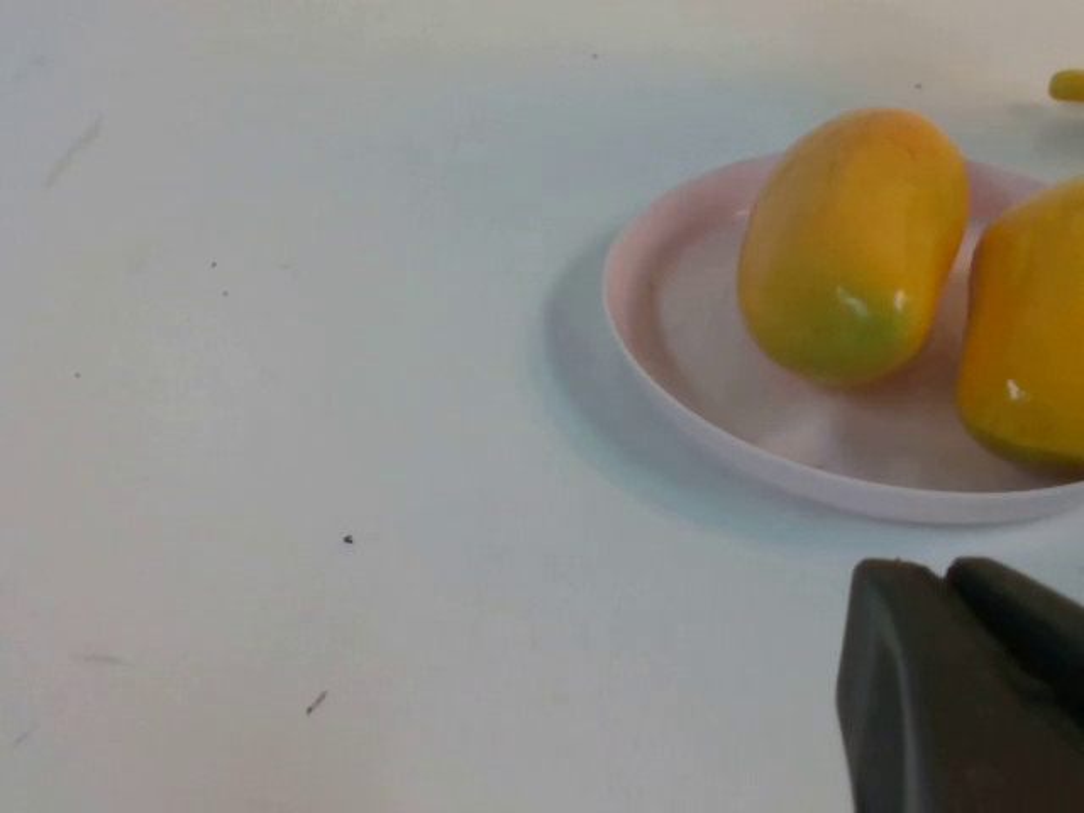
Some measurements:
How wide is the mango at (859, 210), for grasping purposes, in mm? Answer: Around 63mm.
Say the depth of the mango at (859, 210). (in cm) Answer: Around 28.9cm.
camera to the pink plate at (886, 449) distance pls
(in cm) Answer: Around 30.6cm.
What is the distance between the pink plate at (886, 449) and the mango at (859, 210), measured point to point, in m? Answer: Around 0.071m.
